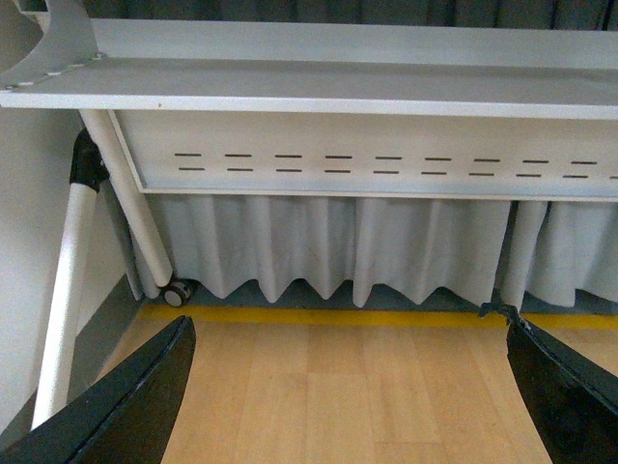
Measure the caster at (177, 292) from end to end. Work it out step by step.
Actual span ≈ 7.2 cm
Opposite edges: (167, 303), (190, 280)
Span in pixels = √((190 − 167)² + (303 − 280)²) = 33 px
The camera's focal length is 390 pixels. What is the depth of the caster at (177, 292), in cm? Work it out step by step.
Depth = focal length × actual span / span in pixels = 390 × 7.2 / 33 = 85.1 cm
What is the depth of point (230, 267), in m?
0.90
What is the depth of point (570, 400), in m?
0.08
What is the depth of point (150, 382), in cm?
7.7
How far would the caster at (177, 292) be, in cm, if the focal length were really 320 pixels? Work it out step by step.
Depth = focal length × actual span / span in pixels = 320 × 7.2 / 33 = 69.8 cm
